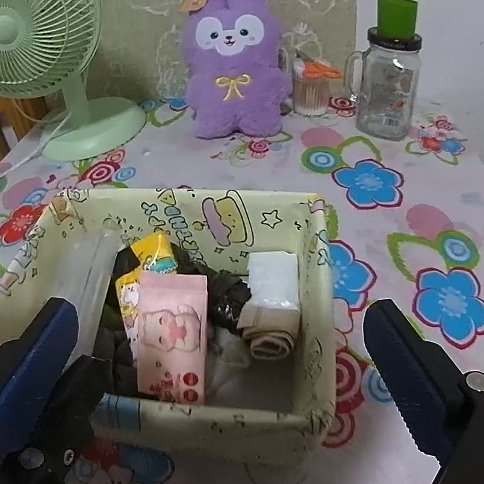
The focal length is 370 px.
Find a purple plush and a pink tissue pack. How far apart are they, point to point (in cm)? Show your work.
Purple plush: pixel (231, 64), depth: about 44.6 cm
Pink tissue pack: pixel (171, 341), depth: about 19.3 cm
Difference across the image: about 25.2 cm
Depth difference = 44.6 - 19.3 = 25.3 cm
Straight-line distance = sqrt(difference across the image^2 + depth difference^2) = sqrt(25.2^2 + 25.3^2) = 35.7 cm
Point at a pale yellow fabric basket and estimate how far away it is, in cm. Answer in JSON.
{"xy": [223, 425], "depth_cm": 13.2}
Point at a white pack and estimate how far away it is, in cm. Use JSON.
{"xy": [270, 280], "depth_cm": 23.2}
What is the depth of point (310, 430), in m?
0.128
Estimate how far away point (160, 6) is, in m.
0.514
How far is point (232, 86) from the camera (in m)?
0.452
